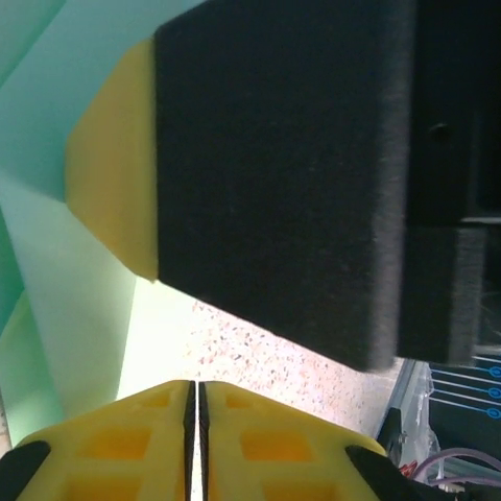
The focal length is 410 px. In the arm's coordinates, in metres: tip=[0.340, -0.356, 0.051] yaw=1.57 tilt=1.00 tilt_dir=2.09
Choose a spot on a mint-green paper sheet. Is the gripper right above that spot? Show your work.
Mint-green paper sheet: at (89, 328)
Where the gripper would land: (88, 365)
Gap right in the picture: about 0.000 m
Gap up in the picture: about 0.011 m
Picture right, in the arm's axes = (cos(yaw), sin(yaw)) = (cos(1.57), sin(1.57)) = (0.001, 1.000)
Picture up, in the arm's axes = (-sin(yaw), cos(yaw)) = (-1.000, 0.001)
Move = gap right * picture right + gap up * picture up = 0.000 * (0.001, 1.000) + 0.011 * (-1.000, 0.001) = (-0.011, 0.000) m
New position = tip + move = (0.340, -0.356) + (-0.011, 0.000) = (0.329, -0.356) m
Distance to move = sqrt((-0.011)^2 + 0.000^2) = 0.011 m
Lined up (within 0.02 m)? 0.011 < 0.02, so yes
